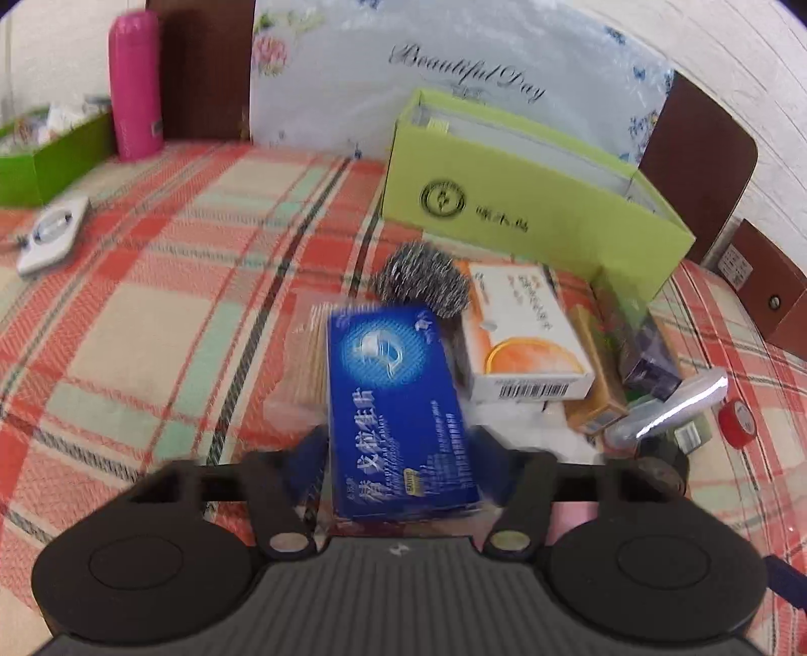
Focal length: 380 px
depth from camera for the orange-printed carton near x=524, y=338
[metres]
roughly 0.190 metres

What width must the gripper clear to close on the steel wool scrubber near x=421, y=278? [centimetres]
roughly 5.1 centimetres

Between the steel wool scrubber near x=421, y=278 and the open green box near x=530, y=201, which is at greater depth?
the open green box

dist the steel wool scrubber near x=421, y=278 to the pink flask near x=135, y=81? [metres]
roughly 0.404 metres

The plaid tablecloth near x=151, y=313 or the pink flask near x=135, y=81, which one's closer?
the plaid tablecloth

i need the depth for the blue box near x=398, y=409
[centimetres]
roughly 15.4 centimetres

